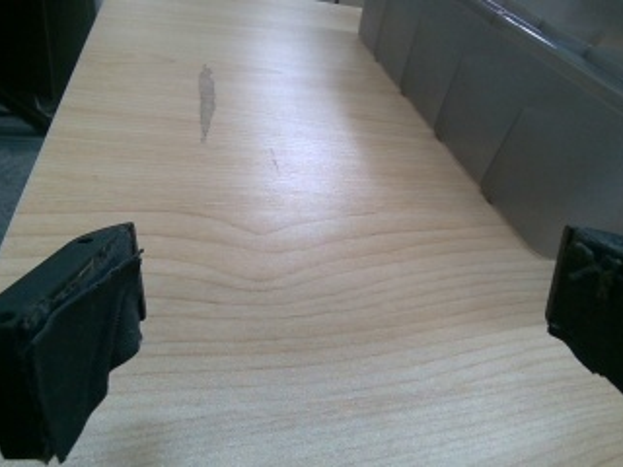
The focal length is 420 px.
Question: How far does the spot at pixel (92, 53) lie from the point of view of this shot?
Options: 25.2 centimetres | 12.6 centimetres
Answer: 25.2 centimetres

Question: how far is it the spot at pixel (92, 53) to the spot at pixel (28, 49)
Options: 105.8 centimetres | 49.1 centimetres
Answer: 105.8 centimetres

Question: Could you estimate how far the spot at pixel (39, 164) is from the camera?
Options: 68.5 centimetres | 34.5 centimetres | 17.4 centimetres
Answer: 17.4 centimetres

Question: I'd like the distance from the camera to the spot at pixel (600, 34).
Options: 24.2 centimetres | 15.2 centimetres | 38.5 centimetres
Answer: 38.5 centimetres

Question: The spot at pixel (423, 78) and the spot at pixel (28, 49): which is further from the camera?
Options: the spot at pixel (28, 49) | the spot at pixel (423, 78)
Answer: the spot at pixel (28, 49)

Question: Please estimate how far the spot at pixel (423, 78) lies from the spot at pixel (600, 34).
Options: 14.5 centimetres | 23.0 centimetres | 36.5 centimetres
Answer: 23.0 centimetres

Question: Tell me how far into the scene the spot at pixel (530, 125) sits, measured from the camera.
Options: 19.3 centimetres | 11.7 centimetres
Answer: 19.3 centimetres

Question: The spot at pixel (39, 164) and the spot at pixel (279, 384): distance?
Options: 29.0 centimetres | 9.4 centimetres | 13.7 centimetres | 19.9 centimetres
Answer: 13.7 centimetres

